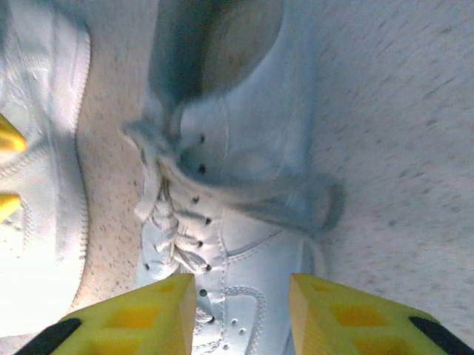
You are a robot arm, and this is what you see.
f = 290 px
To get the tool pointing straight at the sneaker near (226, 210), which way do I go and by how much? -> 0.3 inches left, 0.2 inches up
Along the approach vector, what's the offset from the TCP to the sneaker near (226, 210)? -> 1.5 inches
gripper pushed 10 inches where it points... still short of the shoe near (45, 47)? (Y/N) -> N
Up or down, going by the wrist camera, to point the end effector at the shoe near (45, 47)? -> up
